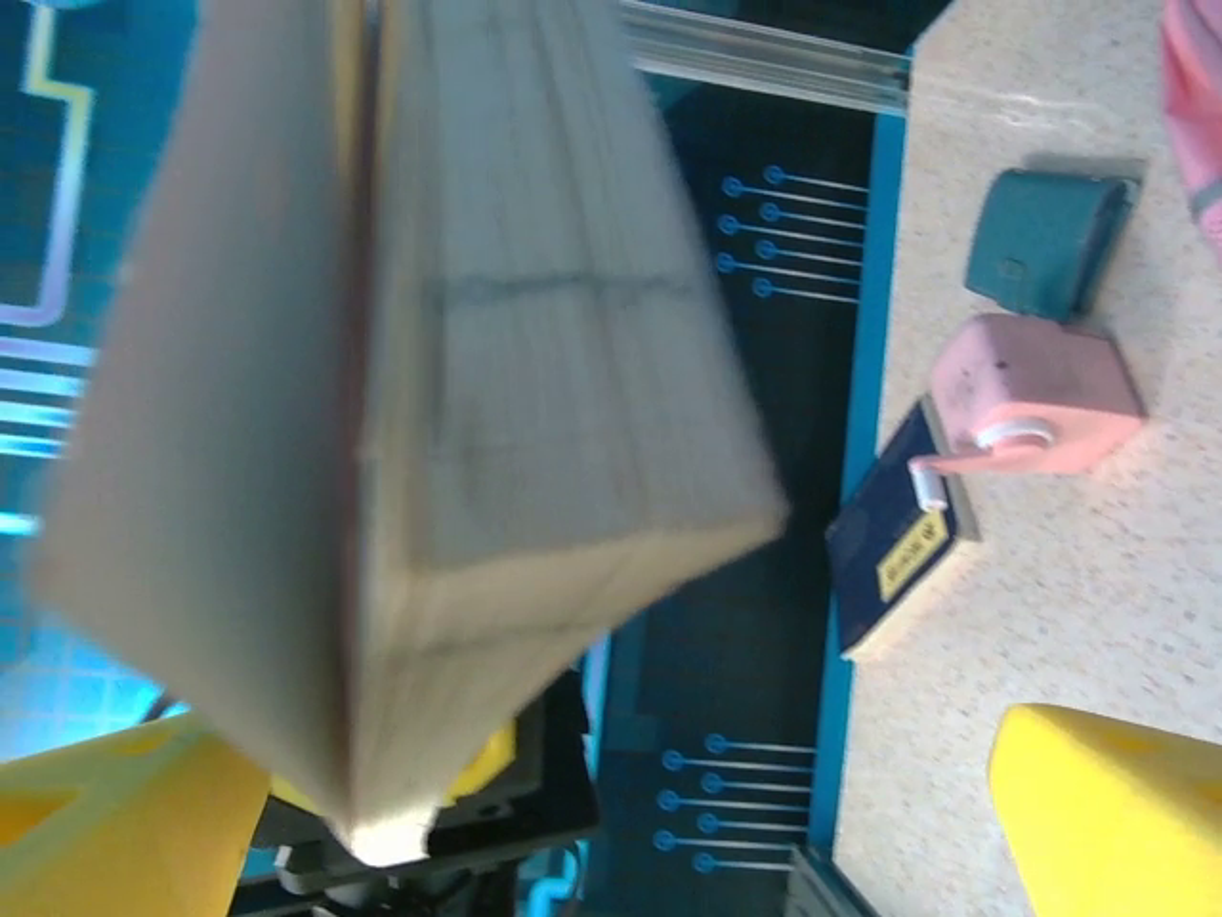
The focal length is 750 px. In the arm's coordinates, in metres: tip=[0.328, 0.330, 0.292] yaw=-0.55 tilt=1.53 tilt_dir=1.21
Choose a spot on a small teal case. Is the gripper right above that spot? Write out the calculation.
Small teal case: pixel (1041, 239)
Spot straight below the gripper: right of the picture
Gap right in the picture ≈ -0.023 m
Gap up in the picture ≈ 0.361 m
Picture right, in the arm's axes = (cos(yaw), sin(yaw)) = (cos(-0.55), sin(-0.55)) = (0.853, -0.523)
Picture up, in the arm's axes = (-sin(yaw), cos(yaw)) = (0.523, 0.853)
Move = gap right × picture right + gap up × picture up = -0.023 × (0.853, -0.523) + 0.361 × (0.523, 0.853) = (0.169, 0.320) m
Target = tip + move = (0.328, 0.330) + (0.169, 0.320) = (0.497, 0.650) m
Distance to move = √(0.169² + 0.320²) = 0.362 m
Lined up (within 0.02 m)? 0.362 ≥ 0.02, so no
